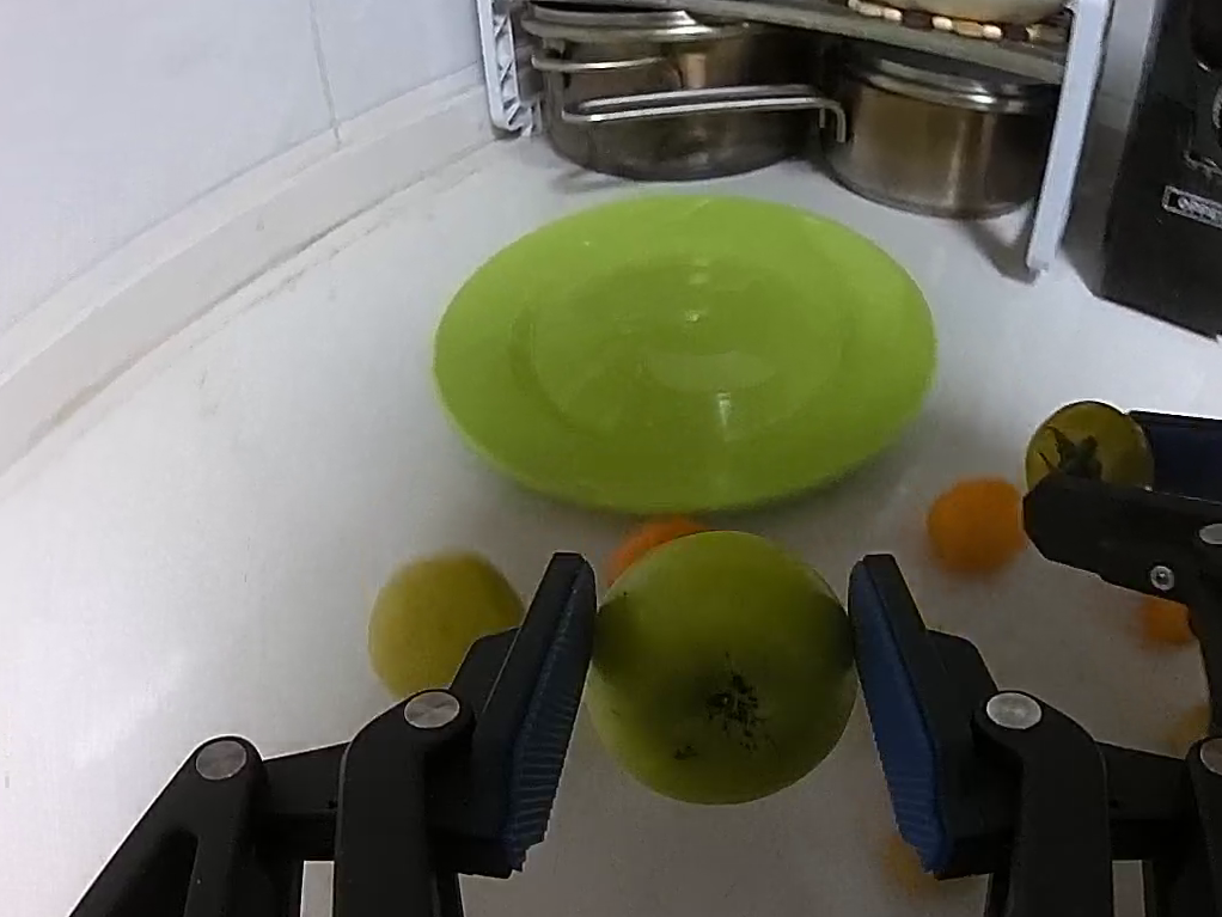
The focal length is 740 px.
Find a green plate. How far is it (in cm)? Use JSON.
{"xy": [666, 353], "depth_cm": 32.7}
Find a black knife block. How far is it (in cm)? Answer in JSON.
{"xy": [1210, 136], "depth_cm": 29.3}
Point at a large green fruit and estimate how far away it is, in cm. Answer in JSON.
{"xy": [719, 692], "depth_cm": 10.0}
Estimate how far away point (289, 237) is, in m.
0.408
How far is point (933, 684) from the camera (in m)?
0.080
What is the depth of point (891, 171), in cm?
42.4
